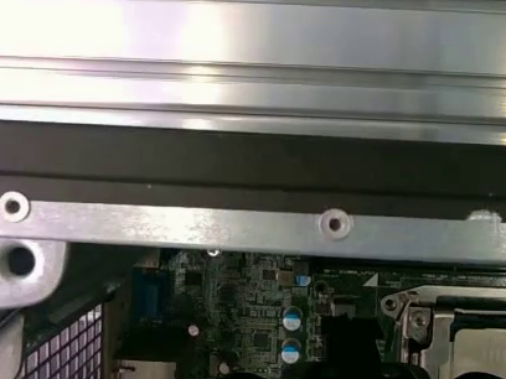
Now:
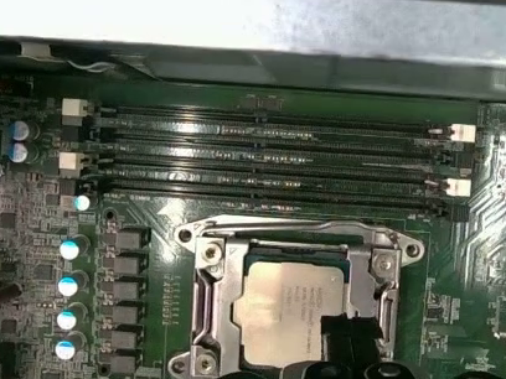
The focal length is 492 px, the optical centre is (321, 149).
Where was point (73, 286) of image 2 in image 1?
[295, 355]
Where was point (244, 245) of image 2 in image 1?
[450, 315]
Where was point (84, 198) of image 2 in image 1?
[307, 275]
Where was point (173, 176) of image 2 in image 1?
hidden
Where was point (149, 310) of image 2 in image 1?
hidden
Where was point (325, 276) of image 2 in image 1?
out of view
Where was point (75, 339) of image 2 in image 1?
out of view
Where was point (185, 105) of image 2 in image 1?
hidden
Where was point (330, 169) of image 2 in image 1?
out of view
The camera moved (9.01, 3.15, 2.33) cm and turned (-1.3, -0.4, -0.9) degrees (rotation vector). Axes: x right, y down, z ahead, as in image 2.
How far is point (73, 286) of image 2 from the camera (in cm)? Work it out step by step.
Match in image 1: (295, 355)
Lens distortion: small
Corrected for the turn = (295, 355) rotated by (1.3, 0.4, 0.9) degrees = (296, 342)
Parallax in x = 296 − 73 = 223 px
Pixels from centre = 296 − 321 = -25 px
Depth = (focal length × move right − pixels from centre × move ahead) / parallax = (492 × 9.01 − (-25) × 2.33) / 223 = (4432.92 − (-58.25)) / 223 = 4491.17 / 223 = 20.1 cm
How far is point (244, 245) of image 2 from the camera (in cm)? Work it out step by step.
Match in image 1: (450, 315)
Lens distortion: small
Corrected for the turn = (450, 315) rotated by (1.3, 0.4, 0.9) degrees = (450, 305)
Parallax in x = 450 − 244 = 206 px
Pixels from centre = 450 − 321 = 129 px
Depth = (focal length × move right − pixels from centre × move ahead) / parallax = (492 × 9.01 − 129 × 2.33) / 206 = (4432.92 − 300.57) / 206 = 4132.35 / 206 = 20.1 cm
